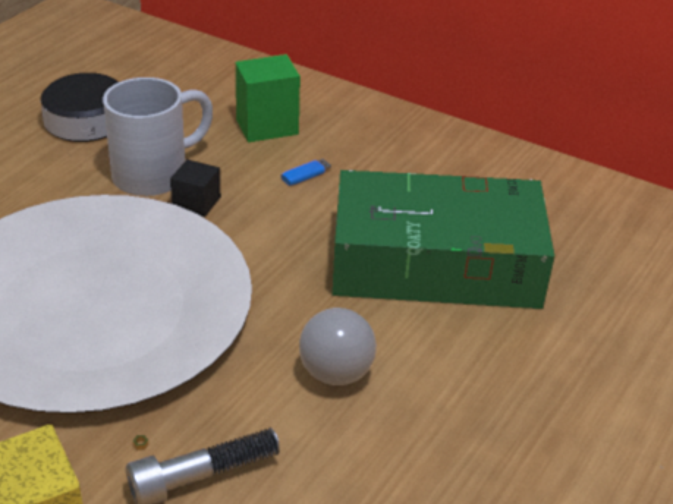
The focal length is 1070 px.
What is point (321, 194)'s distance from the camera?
38.72 inches

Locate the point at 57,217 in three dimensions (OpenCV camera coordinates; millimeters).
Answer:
(-243, -30, 915)

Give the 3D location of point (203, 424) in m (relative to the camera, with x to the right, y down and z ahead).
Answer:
(-0.095, 0.123, 0.758)

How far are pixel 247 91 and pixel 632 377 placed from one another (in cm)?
43.7

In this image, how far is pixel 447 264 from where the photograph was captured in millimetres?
846

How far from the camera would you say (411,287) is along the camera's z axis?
2.832 ft

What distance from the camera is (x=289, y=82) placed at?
1.019 metres

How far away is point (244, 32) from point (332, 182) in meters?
0.458

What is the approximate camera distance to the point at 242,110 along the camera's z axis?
104.2 centimetres

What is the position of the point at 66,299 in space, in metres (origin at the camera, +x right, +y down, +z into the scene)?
(-0.218, 0.039, 0.849)

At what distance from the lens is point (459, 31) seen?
1210 millimetres

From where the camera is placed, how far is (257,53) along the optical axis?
1.188 m

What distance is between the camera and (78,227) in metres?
0.912

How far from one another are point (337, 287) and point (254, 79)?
9.97 inches

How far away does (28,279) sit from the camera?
0.866 meters
